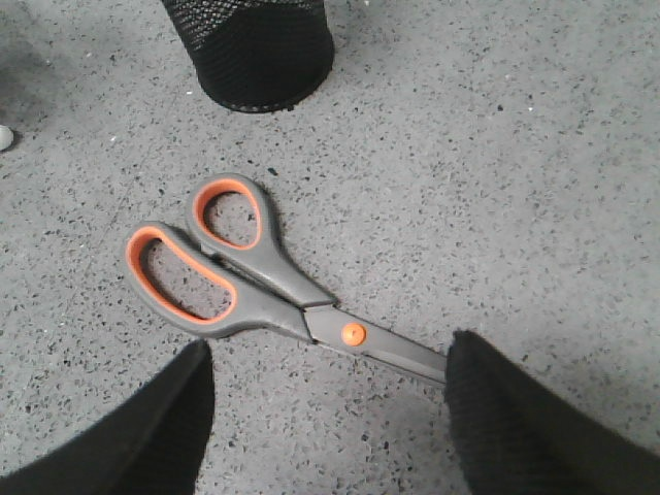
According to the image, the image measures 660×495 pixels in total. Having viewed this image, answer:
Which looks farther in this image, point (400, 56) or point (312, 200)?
point (400, 56)

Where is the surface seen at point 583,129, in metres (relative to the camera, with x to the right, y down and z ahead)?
(0.127, -0.055, 0.259)

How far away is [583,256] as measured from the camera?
0.753 ft

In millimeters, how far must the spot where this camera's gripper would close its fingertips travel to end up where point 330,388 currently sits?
107

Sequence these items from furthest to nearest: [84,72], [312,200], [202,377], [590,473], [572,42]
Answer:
[84,72] > [572,42] > [312,200] > [202,377] > [590,473]

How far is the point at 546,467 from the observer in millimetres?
68

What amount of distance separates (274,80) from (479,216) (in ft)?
0.425

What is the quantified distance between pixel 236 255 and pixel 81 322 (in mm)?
83

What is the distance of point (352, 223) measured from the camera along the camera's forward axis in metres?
0.252

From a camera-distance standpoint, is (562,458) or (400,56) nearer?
(562,458)

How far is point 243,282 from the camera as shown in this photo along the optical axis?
9.14 inches

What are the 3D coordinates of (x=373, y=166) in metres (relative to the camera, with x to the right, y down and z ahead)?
(0.021, -0.037, 0.264)

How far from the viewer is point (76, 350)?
0.787ft

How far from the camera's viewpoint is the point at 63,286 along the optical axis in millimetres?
256

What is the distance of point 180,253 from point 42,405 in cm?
9.1

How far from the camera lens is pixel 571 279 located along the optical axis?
0.226 m

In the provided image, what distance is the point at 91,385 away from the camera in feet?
0.760

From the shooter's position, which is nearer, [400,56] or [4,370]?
[4,370]

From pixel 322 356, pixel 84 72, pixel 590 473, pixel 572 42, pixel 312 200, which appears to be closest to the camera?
pixel 590 473

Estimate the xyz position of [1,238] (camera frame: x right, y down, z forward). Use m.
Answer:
(-0.178, 0.001, 0.273)

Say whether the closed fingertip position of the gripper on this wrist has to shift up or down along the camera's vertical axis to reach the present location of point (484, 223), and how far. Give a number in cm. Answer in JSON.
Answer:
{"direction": "up", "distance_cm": 3.8}

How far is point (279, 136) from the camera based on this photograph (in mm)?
280

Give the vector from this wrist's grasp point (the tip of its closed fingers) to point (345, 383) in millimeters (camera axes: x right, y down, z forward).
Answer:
(5, 31, 101)

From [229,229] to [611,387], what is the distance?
18.5cm

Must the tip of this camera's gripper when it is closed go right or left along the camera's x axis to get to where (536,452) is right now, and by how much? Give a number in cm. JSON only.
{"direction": "right", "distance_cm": 2.8}

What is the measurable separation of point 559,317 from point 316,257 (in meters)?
0.112

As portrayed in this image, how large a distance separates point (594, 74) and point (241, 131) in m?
0.194
